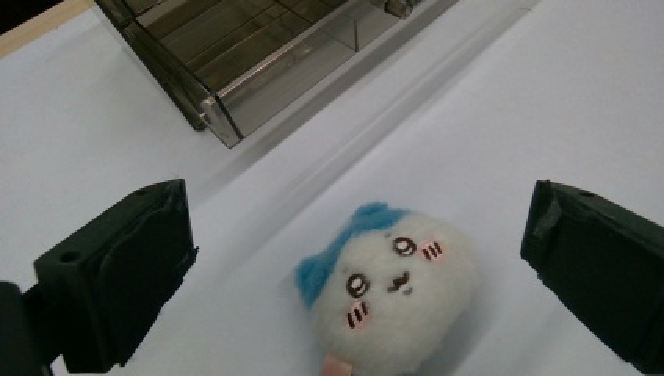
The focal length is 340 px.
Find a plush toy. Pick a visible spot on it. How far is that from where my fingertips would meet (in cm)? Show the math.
Where the fingertips would meet: pixel (362, 194), depth: about 11.2 cm
Plush toy: pixel (386, 285), depth: about 11.1 cm
Forward = object depth - fingertip depth = 11.1 - 11.2 = -0.1 cm
Right of the fingertips: about 0.8 cm
Down from the fingertips: about 3.0 cm
Distance = sqrt(forward^2 + right^2 + down^2) = sqrt((-0.1)^2 + 0.8^2 + 3.0^2) = 3.1 cm
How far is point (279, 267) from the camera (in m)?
0.156
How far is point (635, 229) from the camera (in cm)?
6.4
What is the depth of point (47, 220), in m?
0.189
